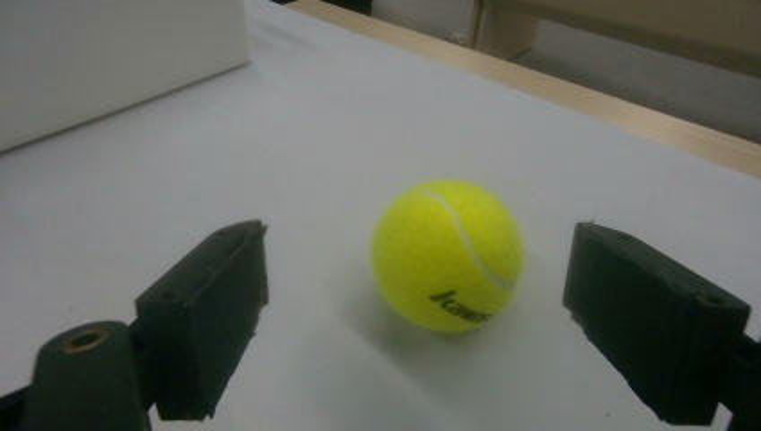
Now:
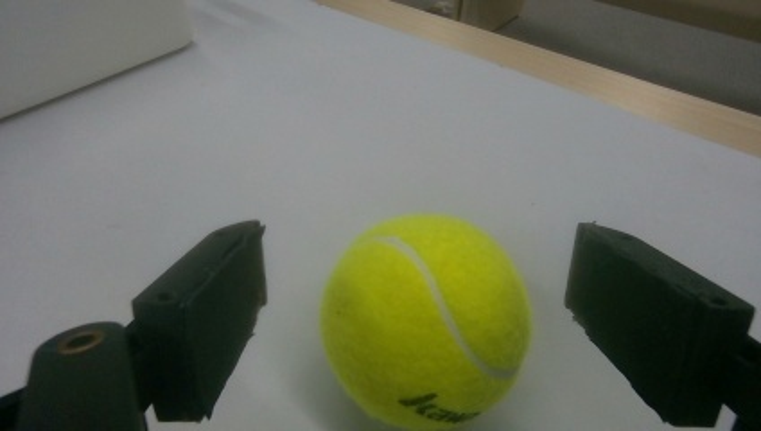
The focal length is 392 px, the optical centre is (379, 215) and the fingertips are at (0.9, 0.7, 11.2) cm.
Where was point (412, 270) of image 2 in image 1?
[441, 208]
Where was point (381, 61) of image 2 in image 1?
[408, 81]
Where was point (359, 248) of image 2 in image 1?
[402, 199]
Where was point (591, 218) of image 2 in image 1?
[589, 217]
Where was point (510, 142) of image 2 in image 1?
[516, 147]
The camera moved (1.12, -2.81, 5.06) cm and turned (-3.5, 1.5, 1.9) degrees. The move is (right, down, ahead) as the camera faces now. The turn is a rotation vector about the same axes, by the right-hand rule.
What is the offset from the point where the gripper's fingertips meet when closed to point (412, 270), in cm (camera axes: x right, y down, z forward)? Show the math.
In image 1: (441, 208)
Lens distortion: small
With the camera's turn undone = (441, 208) rotated by (3.5, -1.5, -1.9) degrees = (430, 182)
Shift in y = 182 - 270 = -88 px
Pixels from centre = 182 - 215 = -33 px
Depth = (focal length * move down - pixels from centre * move ahead) / shift = (392 * (-2.81) - (-33) * 5.06) / (-88) = (-1101.52 - (-166.98)) / (-88) = -934.54 / (-88) = 10.6 cm
Right of the camera = (x - centre x) * depth / focal length = (412 - 379) * 10.6 / 392 = 0.9 cm
Down from the camera = (y - centre y) * depth / focal length = (270 - 215) * 10.6 / 392 = 1.5 cm
From the fingertips = (right, down, depth) - fingertips = (0.9, 1.5, 10.6) - (0.9, 0.7, 11.2) = (0.0, 0.8, -0.6) cm
Between the fingers? yes
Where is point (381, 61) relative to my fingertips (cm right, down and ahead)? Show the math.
In image 1: (408, 81)
Lens distortion: small
With the camera's turn undone = (408, 81) rotated by (3.5, -1.5, -1.9) degrees = (393, 53)
Shift in x = 393 - 381 = 12 px
Pixels from centre = 393 - 379 = 14 px
Depth = (focal length * move right - pixels from centre * move ahead) / shift = (392 * 1.12 - 14 * 5.06) / 12 = (439.04 - 70.84) / 12 = 368.2 / 12 = 30.7 cm
Right of the camera = (x - centre x) * depth / focal length = (381 - 379) * 30.7 / 392 = 0.2 cm
Down from the camera = (y - centre y) * depth / focal length = (61 - 215) * 30.7 / 392 = -12.1 cm
From the fingertips = (right, down, depth) - fingertips = (0.2, -12.1, 30.7) - (0.9, 0.7, 11.2) = (-0.7, -12.8, 19.5) cm
Between the fingers? no
